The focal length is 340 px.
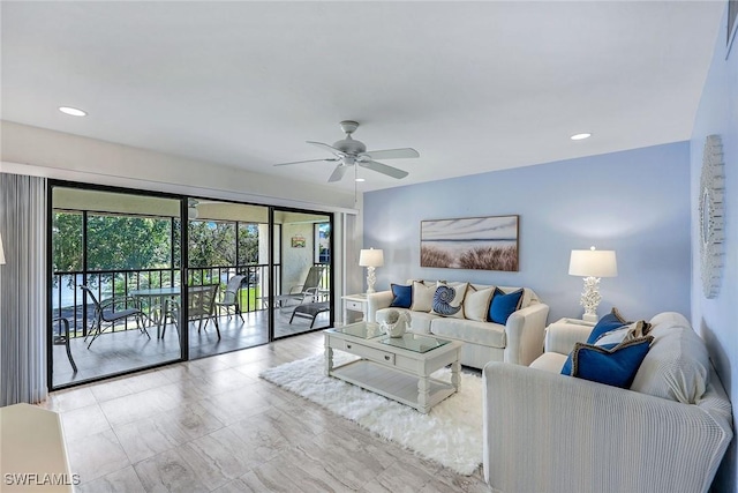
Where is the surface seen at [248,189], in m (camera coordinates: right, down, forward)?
(-1.55, -0.73, 4.35)

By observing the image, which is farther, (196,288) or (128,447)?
(196,288)

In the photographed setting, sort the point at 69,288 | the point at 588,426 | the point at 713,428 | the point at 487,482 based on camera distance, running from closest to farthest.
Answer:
1. the point at 713,428
2. the point at 588,426
3. the point at 487,482
4. the point at 69,288

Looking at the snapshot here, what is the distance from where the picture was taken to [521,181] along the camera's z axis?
419cm

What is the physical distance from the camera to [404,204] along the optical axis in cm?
540

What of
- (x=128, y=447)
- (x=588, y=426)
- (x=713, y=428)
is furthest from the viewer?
(x=128, y=447)

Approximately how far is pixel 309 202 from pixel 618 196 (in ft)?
12.6

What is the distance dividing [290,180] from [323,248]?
146 cm

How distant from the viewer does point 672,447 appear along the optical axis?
1.42 metres

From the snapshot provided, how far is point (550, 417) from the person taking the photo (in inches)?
67.1

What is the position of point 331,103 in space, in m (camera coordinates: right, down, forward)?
(-0.26, -1.00, 2.37)

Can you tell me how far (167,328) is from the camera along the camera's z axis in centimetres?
448

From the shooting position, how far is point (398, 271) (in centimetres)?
551

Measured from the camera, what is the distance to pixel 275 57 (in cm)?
181

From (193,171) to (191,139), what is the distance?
77 cm

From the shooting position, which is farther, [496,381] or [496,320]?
[496,320]

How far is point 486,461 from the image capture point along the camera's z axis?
6.31 ft

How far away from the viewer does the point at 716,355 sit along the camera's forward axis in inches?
68.0

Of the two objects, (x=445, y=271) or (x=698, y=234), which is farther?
(x=445, y=271)

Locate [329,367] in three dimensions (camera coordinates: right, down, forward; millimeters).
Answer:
(-405, 1232, 3443)

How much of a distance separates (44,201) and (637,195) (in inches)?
220

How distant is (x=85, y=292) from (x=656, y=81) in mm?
5416

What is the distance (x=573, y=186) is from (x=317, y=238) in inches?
152
